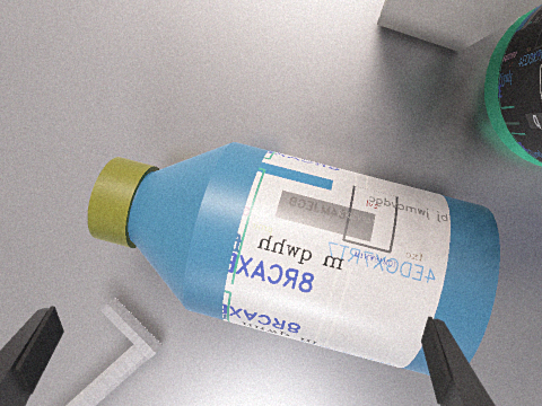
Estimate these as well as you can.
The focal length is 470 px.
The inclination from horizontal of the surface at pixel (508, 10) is 90°.
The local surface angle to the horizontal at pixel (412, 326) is 11°.
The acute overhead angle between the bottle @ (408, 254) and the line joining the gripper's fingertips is 12°.
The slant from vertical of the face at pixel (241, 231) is 74°.
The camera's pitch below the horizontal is 78°.
